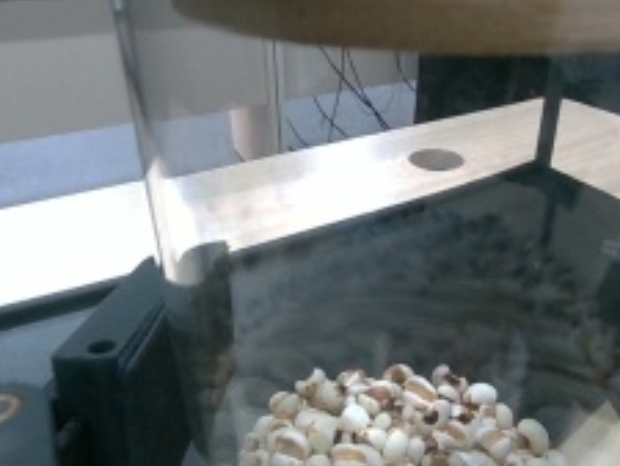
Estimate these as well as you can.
Between the point at column 615, row 390 and the point at column 20, row 271, the one that comes first in depth is the point at column 615, row 390.
The camera is separated from the point at column 23, row 412 by 6.5 cm.
Ranking the point at column 359, row 183 and the point at column 4, row 266 by depth, the farther comes out as the point at column 4, row 266.
The estimated depth of the point at column 285, row 169 from the camera is 4.9 cm.
The z-distance from the camera to the point at column 398, row 230 is 4.9 cm.
The Euclidean distance from the point at column 285, row 169 to the point at column 398, row 230 measures 1.0 cm.
